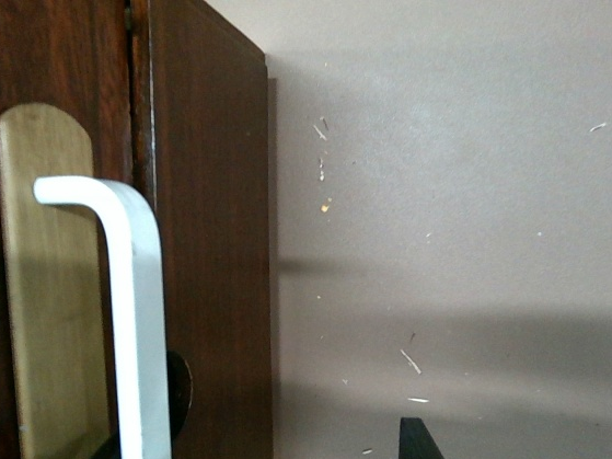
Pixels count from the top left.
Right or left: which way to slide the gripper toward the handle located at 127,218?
Left.
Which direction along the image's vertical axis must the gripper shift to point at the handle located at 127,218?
Up.
